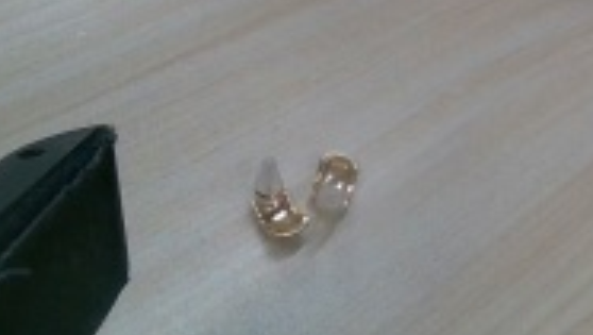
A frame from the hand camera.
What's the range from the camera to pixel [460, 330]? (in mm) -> I'd estimate 152 millimetres.
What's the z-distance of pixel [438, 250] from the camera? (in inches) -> It's 6.3 inches away.
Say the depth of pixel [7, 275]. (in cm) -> About 7.1 centimetres.
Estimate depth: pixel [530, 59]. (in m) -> That's 0.197 metres.
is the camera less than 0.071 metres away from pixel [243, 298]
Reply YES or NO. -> NO.
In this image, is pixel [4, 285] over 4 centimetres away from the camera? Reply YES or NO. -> YES.
